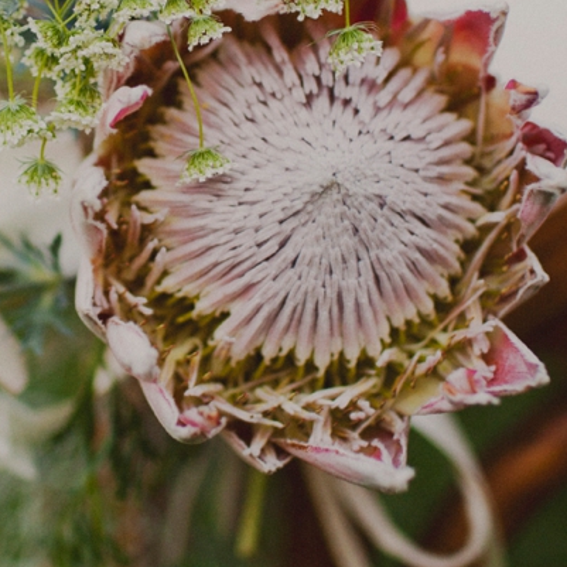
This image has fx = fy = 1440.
The width of the king protea flower at pixel (317, 231) is 0.135m.
